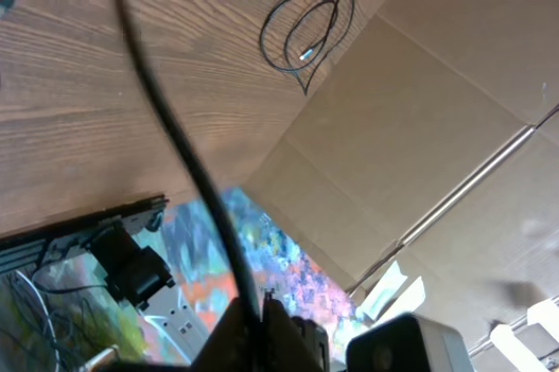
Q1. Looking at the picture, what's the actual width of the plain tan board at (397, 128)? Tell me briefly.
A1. About 409 millimeters, judging by the image.

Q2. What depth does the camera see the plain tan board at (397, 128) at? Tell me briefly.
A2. About 841 millimeters from the camera.

